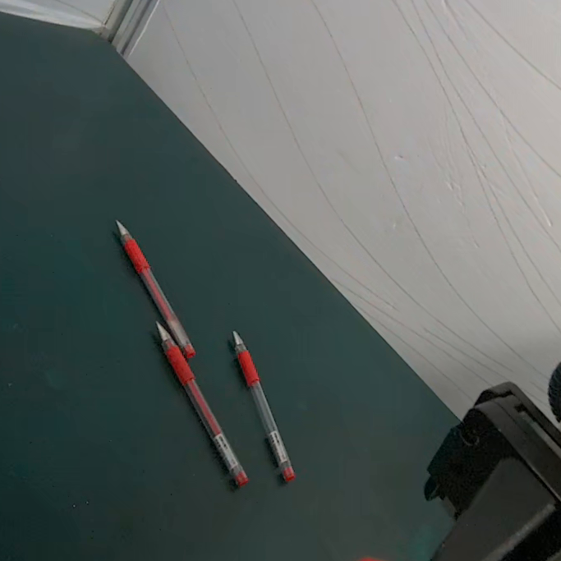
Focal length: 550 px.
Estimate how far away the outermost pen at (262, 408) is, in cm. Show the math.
Physical span ≈ 13.1 cm
Edge pixels: (234, 332), (289, 481)
Span in the image = √((289 - 234)² + (481 - 332)²) = 159 px
Depth = focal length · physical span / span in the image = 550 · 13.1 / 159 = 45.3 cm
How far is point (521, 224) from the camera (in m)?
0.633
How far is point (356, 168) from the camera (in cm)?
68.5
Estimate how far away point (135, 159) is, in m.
0.562
